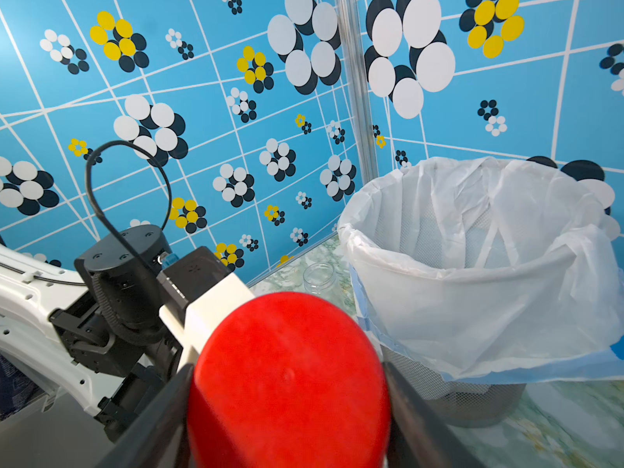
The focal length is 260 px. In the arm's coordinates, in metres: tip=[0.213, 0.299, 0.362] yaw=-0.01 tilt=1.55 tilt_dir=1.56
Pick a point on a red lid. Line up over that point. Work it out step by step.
Red lid: at (289, 397)
Where the gripper would land: (281, 377)
Gap right in the picture ≈ 0.006 m
Gap up in the picture ≈ -0.016 m
Picture right, in the arm's axes = (cos(yaw), sin(yaw)) = (cos(-0.01), sin(-0.01)) = (1.000, -0.010)
Picture up, in the arm's axes = (-sin(yaw), cos(yaw)) = (0.010, 1.000)
Move = gap right * picture right + gap up * picture up = 0.006 * (1.000, -0.010) + (-0.016) * (0.010, 1.000) = (0.006, -0.016) m
Goal = tip + move = (0.213, 0.299) + (0.006, -0.016) = (0.219, 0.283) m
Distance to move = sqrt(0.006^2 + (-0.016)^2) = 0.017 m
Lined up already (within 0.02 m)? 0.017 < 0.02, so yes
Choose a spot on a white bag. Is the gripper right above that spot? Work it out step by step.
White bag: at (476, 244)
Where the gripper would land: (281, 377)
Gap right in the picture ≈ 0.249 m
Gap up in the picture ≈ 0.274 m
Picture right, in the arm's axes = (cos(yaw), sin(yaw)) = (cos(-0.01), sin(-0.01)) = (1.000, -0.010)
Picture up, in the arm's axes = (-sin(yaw), cos(yaw)) = (0.010, 1.000)
Move = gap right * picture right + gap up * picture up = 0.249 * (1.000, -0.010) + 0.274 * (0.010, 1.000) = (0.252, 0.272) m
Goal = tip + move = (0.213, 0.299) + (0.252, 0.272) = (0.465, 0.571) m
Distance to move = sqrt(0.252^2 + 0.272^2) = 0.371 m
Lined up (within 0.02 m)? 0.371 >= 0.02, so no
